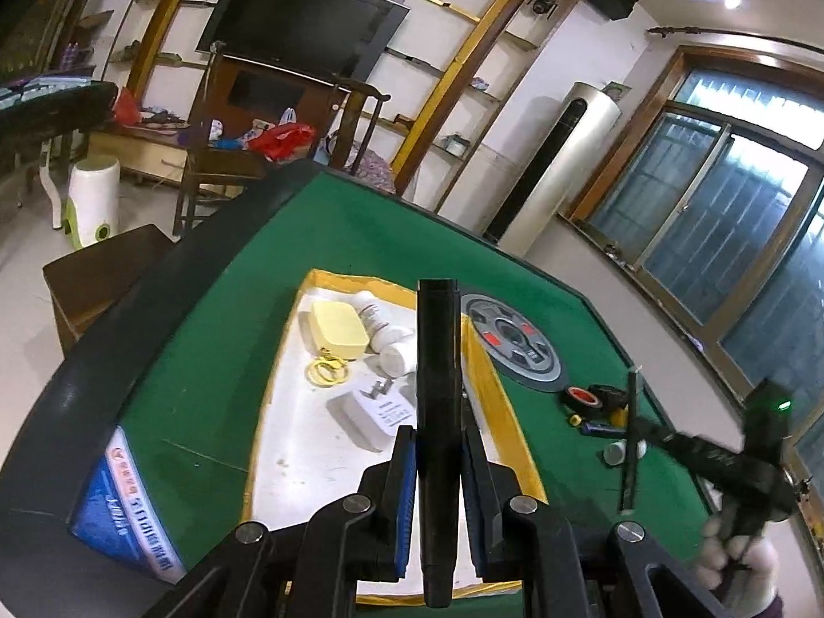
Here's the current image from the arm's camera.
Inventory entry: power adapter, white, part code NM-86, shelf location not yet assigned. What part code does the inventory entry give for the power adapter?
NM-86
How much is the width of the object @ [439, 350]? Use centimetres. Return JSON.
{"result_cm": 1.4}
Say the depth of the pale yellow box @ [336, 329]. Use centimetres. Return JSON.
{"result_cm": 29.2}
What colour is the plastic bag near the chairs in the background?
Red.
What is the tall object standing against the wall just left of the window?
It looks like a tall white floor-standing air conditioner with a dark front panel.
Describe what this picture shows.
A gripper holds a long black object over a tray of small household items on a table in a living room, with a second gripper at the right and chairs, shelves and a television in the background.
